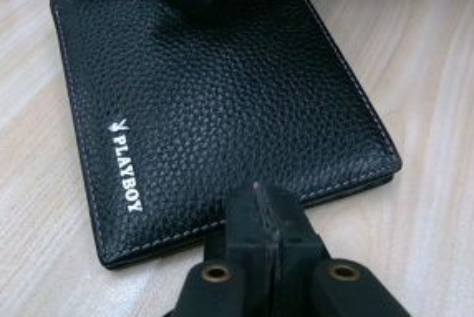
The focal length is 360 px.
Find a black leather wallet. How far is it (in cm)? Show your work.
Position in the image: (219, 102)
Endpoints: (76, 133), (355, 80)
Apparent span = sqrt((355 - 76)^2 + (133 - 80)^2) = 284 px
Real span ≈ 9.8 cm
Distance from the camera = focal length * real span / apparent span = 360 * 9.8 / 284 = 12.4 cm
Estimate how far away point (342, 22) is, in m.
0.16
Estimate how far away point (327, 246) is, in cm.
11.3
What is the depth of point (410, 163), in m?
0.13
